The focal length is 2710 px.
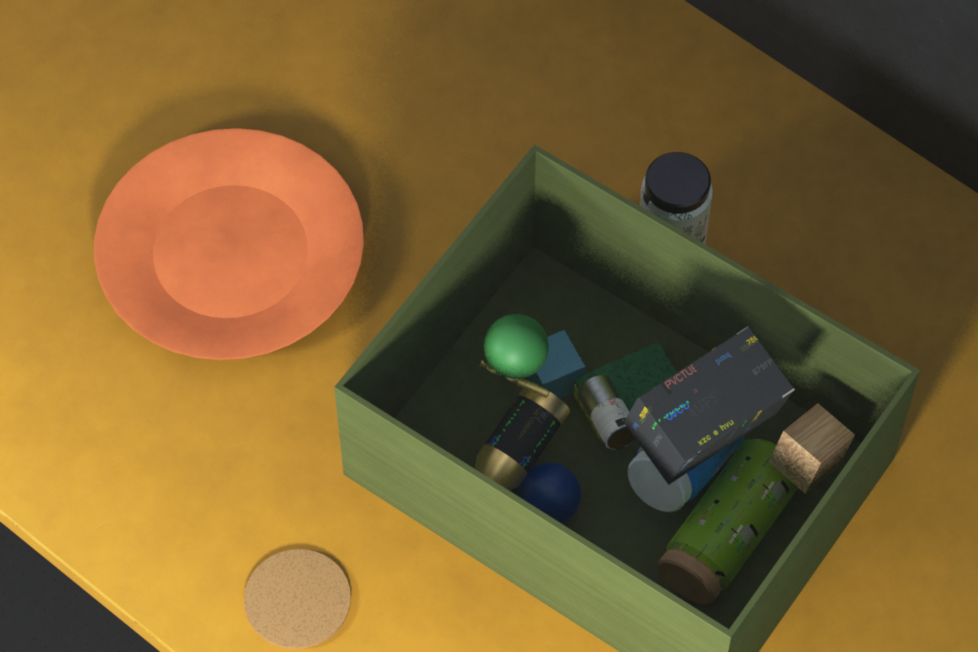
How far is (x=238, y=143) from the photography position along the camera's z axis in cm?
261.1

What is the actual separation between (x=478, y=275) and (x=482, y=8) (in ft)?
1.180

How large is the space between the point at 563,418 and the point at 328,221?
33.0 cm

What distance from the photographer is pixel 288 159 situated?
2.604 meters

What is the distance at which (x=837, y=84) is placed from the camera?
2.634m

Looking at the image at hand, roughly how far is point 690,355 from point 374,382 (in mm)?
319

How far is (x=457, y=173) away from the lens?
2.615 meters

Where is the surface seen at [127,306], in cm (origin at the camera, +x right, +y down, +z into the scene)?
(-33.6, -1.8, 252.2)

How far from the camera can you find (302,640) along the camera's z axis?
93.50 inches

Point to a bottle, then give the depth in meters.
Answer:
[520,437], 2.383 meters

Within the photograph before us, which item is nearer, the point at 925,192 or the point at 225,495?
the point at 225,495

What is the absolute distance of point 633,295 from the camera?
8.276 ft

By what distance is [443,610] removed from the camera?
7.851 ft

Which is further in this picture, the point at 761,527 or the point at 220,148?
the point at 220,148

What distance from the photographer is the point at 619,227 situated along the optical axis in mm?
2438

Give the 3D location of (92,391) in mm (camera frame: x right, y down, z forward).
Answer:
(-365, 60, 2499)

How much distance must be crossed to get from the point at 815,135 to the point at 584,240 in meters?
0.288

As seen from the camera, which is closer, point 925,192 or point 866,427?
point 866,427
